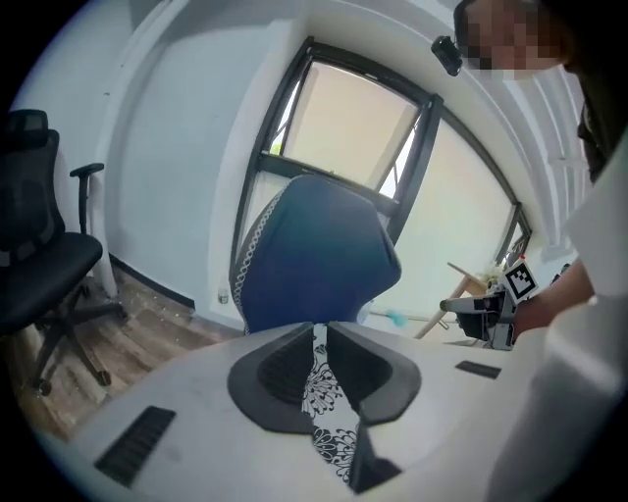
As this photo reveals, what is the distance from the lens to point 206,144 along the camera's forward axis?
1.309ft

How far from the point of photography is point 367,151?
34.20 inches

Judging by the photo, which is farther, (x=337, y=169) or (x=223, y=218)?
(x=337, y=169)

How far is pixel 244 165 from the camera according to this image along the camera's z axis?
2.018 feet

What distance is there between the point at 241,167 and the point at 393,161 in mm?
977

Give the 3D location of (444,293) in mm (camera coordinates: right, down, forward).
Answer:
(1274, 418, 1159)

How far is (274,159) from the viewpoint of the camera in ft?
2.236

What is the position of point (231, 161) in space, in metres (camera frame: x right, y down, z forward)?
(-0.335, -0.357, 0.485)

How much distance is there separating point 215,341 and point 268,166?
92.4 cm

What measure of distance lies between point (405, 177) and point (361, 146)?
1.215 ft

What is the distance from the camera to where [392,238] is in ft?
2.777

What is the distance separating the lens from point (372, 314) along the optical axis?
43.46 inches

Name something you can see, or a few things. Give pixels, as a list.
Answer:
- cushion (319, 387)

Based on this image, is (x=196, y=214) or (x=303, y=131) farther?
(x=303, y=131)

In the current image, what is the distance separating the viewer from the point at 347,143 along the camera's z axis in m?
0.847

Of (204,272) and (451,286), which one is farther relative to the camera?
(451,286)

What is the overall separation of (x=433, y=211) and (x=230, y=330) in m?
1.440

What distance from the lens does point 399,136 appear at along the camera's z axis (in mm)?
794
